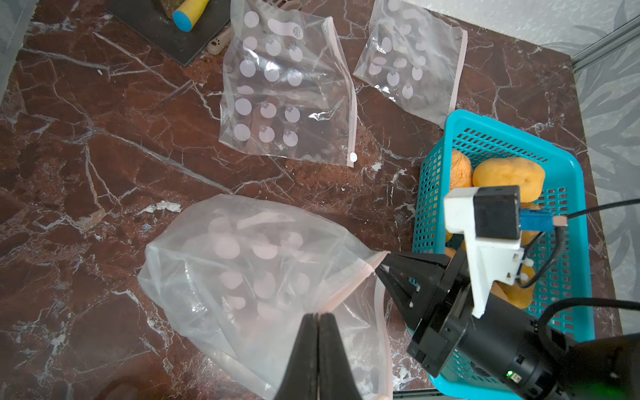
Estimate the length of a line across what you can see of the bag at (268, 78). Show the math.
True size ~ 21.9 cm
Endpoints: (222, 73), (354, 89)
Size in the image = sqrt((354 - 222)**2 + (89 - 73)**2) = 133 px
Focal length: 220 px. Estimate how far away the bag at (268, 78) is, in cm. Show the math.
Depth = focal length * true size / size in the image = 220 * 21.9 / 133 = 36.2 cm
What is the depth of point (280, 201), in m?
0.35
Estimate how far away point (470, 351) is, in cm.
18.3
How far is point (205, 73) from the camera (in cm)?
36.3
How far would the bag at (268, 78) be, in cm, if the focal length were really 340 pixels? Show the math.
Depth = focal length * true size / size in the image = 340 * 21.9 / 133 = 56.0 cm
